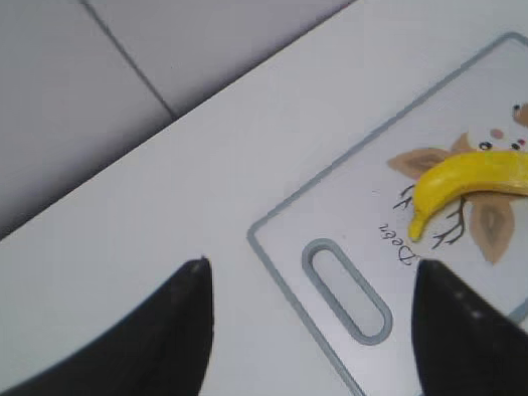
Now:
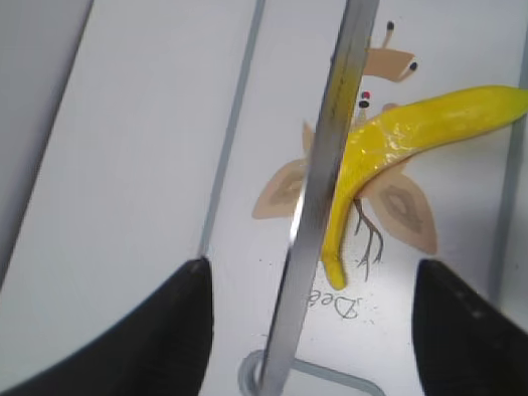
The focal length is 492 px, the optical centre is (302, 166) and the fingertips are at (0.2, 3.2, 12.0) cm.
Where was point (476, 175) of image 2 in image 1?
out of view
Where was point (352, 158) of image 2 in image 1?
[482, 166]
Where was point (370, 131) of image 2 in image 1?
[508, 157]
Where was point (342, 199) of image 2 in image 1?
[455, 187]
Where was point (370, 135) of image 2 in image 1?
[506, 159]
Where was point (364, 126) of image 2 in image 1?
[506, 152]
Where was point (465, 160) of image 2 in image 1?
out of view
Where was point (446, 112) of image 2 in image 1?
out of view
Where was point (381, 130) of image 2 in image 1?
[517, 161]
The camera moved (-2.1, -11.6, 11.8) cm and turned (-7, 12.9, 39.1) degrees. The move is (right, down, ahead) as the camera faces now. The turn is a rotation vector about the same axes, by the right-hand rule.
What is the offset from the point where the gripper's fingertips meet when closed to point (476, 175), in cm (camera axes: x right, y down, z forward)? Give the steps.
In image 1: out of view, so can't triangulate
Depth ≈ 34.4 cm
Right of the camera = (x − centre x) × depth ÷ focal length = (476 − 302) × 34.4 ÷ 492 = 12.2 cm
Down from the camera = (y − centre y) × depth ÷ focal length = (175 − 166) × 34.4 ÷ 492 = 0.6 cm
Offset = (right, down, depth) − fingertips = (12.2, 0.6, 34.4) − (0.2, 3.2, 12.0) = (12.0, -2.6, 22.4) cm
If I closed now, would that point be between the fingertips? no
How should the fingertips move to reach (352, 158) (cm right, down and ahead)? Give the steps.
In image 1: (482, 166)
Lens distortion: small
Corrected for the turn = (482, 166) rotated by (7, -12.9, -39.1) degrees = (316, 36)
Disparity in y = 36 − 158 = -122 px
Pixels from centre = 36 − 166 = -130 px
Depth = (focal length × move down − pixels from centre × move ahead) ÷ disparity = (492 × (-11.6) − (-130) × 11.8) ÷ (-122) = (-5707.2 − (-1534)) ÷ (-122) = -4173.2 ÷ (-122) = 34.2 cm
Right of the camera = (x − centre x) × depth ÷ focal length = (352 − 302) × 34.2 ÷ 492 = 3.5 cm
Down from the camera = (y − centre y) × depth ÷ focal length = (158 − 166) × 34.2 ÷ 492 = -0.6 cm
Offset = (right, down, depth) − fingertips = (3.5, -0.6, 34.2) − (0.2, 3.2, 12.0) = (3.3, -3.8, 22.2) cm
If I closed now, would that point be between the fingertips? no
